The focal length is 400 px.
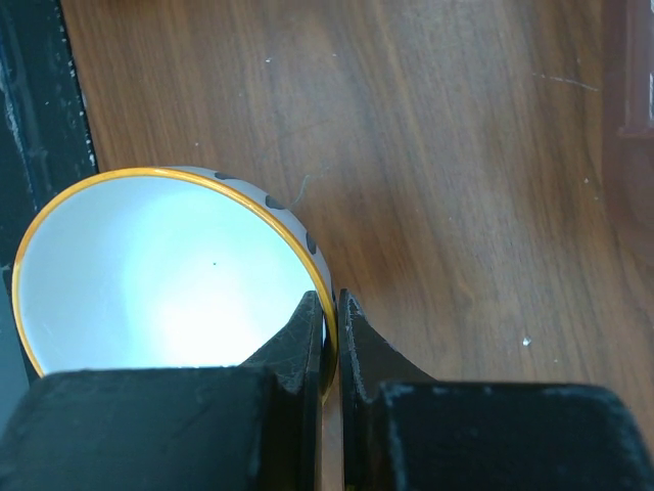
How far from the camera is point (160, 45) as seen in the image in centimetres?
29.2

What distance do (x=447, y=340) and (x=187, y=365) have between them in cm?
16.7

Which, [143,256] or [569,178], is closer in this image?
[143,256]

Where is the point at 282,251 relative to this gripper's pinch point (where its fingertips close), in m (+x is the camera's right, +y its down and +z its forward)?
(-0.019, -0.018, 0.004)

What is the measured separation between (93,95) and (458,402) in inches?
14.37

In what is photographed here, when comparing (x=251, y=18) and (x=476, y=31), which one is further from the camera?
(x=251, y=18)

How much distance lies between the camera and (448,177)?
25.6cm

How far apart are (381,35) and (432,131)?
70 millimetres

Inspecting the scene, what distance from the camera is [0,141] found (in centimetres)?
32.5

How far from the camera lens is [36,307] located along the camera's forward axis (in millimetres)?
137

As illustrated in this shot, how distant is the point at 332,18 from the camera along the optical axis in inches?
10.35

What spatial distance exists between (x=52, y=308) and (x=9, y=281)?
263mm

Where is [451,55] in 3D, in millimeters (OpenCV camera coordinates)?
(72, -122, 249)

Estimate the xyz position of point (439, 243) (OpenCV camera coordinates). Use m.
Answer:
(0.068, -0.005, 0.261)

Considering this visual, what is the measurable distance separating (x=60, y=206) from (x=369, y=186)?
18.3 cm

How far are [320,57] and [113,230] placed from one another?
0.19 m

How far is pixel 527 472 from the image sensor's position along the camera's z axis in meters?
0.03

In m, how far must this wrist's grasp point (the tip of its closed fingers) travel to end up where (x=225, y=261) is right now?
0.05

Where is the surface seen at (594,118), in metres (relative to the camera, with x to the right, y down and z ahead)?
(0.153, -0.079, 0.234)

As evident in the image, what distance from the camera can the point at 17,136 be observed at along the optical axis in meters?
0.32

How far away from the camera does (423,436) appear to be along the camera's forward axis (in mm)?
31

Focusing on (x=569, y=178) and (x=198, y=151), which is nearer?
(x=569, y=178)

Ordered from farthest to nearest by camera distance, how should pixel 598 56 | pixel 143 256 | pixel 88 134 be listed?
pixel 88 134
pixel 598 56
pixel 143 256

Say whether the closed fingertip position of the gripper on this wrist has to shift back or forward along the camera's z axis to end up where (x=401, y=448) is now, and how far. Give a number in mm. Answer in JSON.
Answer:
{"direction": "back", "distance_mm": 118}

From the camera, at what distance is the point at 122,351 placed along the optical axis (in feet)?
0.52

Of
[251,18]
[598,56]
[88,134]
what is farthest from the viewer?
[88,134]

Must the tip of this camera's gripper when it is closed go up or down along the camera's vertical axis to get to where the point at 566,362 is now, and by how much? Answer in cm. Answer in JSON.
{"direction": "down", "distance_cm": 5.2}
